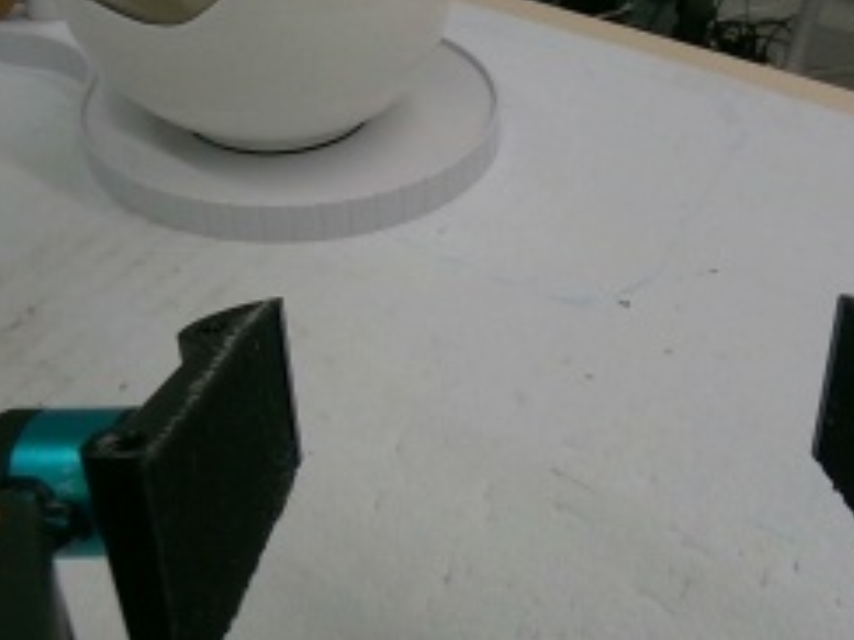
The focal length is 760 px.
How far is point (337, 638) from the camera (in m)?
0.170
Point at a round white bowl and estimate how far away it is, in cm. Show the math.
Location: (292, 61)
Opposite edges: (92, 59), (425, 59)
Apparent span = 425 − 92 = 333 px
Actual span ≈ 10.9 cm
Distance = focal length × actual span / apparent span = 760 × 10.9 / 333 = 24.9 cm
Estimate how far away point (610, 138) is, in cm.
33.2
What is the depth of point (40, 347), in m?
0.224
